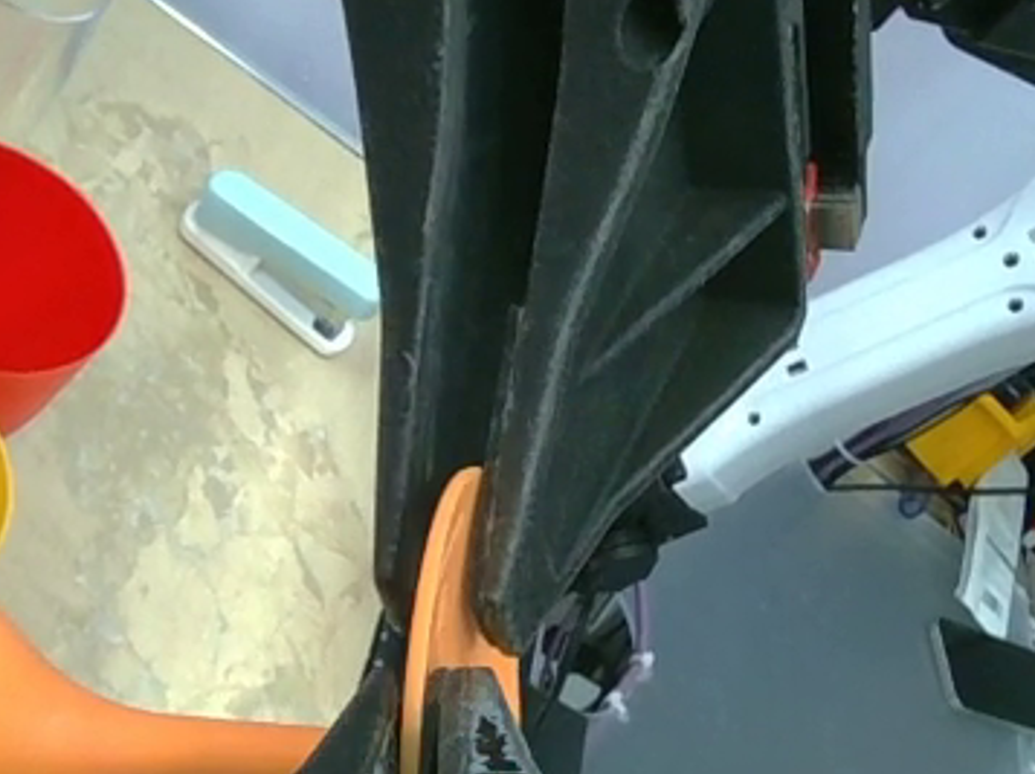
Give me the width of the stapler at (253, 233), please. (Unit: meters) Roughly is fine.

Maybe 0.05 m.

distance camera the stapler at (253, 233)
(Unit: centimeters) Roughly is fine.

Depth: 62 cm.

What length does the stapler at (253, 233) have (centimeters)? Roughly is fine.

10 cm, roughly.

